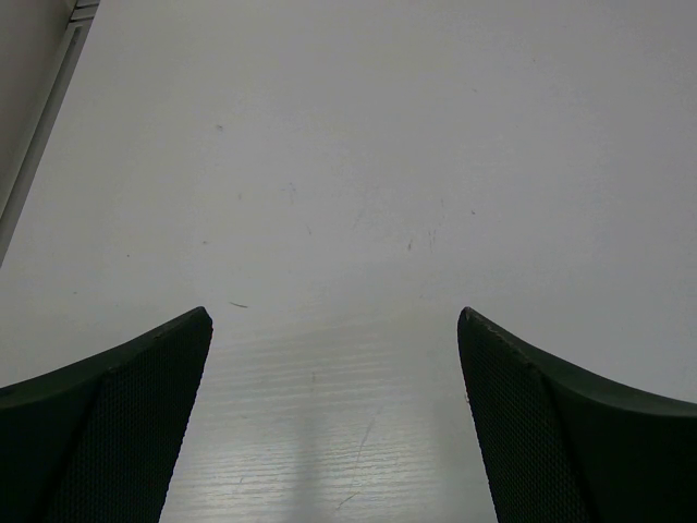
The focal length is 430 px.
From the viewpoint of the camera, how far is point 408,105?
336mm

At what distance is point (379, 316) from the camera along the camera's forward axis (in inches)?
9.78

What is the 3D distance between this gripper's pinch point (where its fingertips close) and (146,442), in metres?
0.07

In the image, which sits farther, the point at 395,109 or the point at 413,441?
the point at 395,109

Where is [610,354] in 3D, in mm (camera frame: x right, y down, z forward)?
(139, 47, 225)

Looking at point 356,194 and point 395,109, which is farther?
point 395,109

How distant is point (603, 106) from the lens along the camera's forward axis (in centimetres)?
31.6

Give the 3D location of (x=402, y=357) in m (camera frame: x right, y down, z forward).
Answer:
(0.030, 0.051, 0.235)

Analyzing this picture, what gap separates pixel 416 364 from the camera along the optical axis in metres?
0.23

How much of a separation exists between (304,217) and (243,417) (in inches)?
5.22

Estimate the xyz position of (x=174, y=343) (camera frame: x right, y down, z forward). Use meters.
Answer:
(-0.048, 0.022, 0.118)

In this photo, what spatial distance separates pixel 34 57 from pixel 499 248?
0.50 m

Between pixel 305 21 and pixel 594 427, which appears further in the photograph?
pixel 305 21

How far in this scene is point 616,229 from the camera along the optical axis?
0.859ft

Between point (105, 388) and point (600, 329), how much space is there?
0.779ft

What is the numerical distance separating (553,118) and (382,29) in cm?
18.0

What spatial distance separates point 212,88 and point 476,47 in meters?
0.23

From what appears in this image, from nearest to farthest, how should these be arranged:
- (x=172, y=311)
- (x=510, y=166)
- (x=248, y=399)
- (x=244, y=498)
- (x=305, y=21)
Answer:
1. (x=244, y=498)
2. (x=248, y=399)
3. (x=172, y=311)
4. (x=510, y=166)
5. (x=305, y=21)

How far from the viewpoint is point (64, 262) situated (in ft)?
0.95

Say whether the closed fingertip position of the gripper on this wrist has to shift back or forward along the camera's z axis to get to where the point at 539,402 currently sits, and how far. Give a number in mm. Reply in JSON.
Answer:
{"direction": "back", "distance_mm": 67}

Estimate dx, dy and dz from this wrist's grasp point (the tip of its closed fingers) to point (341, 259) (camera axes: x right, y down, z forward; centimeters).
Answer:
(0.2, -2.0, 12.1)

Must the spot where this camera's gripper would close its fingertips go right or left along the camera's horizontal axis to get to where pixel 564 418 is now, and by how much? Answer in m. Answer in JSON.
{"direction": "right", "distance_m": 0.043}

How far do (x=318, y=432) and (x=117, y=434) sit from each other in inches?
5.66

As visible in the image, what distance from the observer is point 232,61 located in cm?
38.9

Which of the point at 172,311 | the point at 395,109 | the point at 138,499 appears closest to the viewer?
the point at 138,499

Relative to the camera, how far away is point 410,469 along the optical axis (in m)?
0.21

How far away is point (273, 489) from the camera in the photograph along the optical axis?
0.21m
